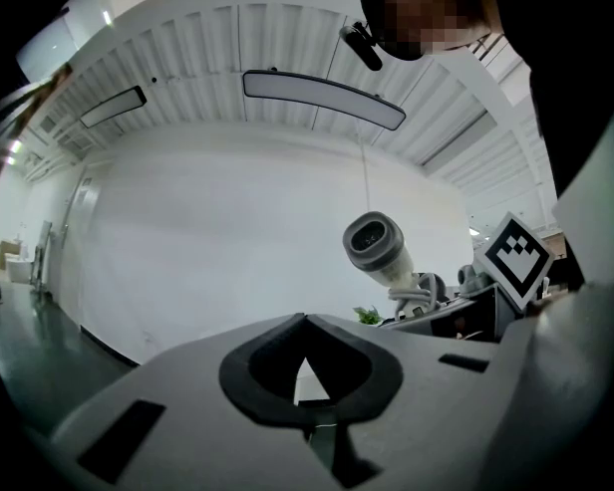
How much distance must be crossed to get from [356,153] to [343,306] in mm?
1584

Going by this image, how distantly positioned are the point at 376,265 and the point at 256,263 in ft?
3.282

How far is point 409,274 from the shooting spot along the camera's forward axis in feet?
0.580

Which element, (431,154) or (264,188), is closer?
(264,188)

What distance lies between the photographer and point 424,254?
137.7 centimetres

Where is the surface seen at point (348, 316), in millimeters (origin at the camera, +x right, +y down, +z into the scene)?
(322, 553, 1090)

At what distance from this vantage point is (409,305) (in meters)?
0.159

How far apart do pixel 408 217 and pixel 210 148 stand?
217.2 centimetres

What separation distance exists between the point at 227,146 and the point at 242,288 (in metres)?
1.344

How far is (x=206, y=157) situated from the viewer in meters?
1.159

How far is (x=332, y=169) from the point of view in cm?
137.0

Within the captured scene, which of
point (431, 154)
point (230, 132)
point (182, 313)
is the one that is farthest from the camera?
point (431, 154)

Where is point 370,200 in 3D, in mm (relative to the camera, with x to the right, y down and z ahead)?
(620, -439, 1374)

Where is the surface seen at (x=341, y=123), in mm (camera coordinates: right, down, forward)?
(385, -1355, 1378)

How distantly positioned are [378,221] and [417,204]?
1880 millimetres

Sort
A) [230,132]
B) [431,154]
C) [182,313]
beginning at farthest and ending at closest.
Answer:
1. [431,154]
2. [230,132]
3. [182,313]

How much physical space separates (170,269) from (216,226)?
0.499 m

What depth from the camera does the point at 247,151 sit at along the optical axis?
1249 millimetres

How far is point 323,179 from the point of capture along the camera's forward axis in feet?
4.333

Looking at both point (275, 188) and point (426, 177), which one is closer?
point (275, 188)

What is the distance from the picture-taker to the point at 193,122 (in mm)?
1229

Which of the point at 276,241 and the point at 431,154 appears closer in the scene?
the point at 276,241

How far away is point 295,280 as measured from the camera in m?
1.079
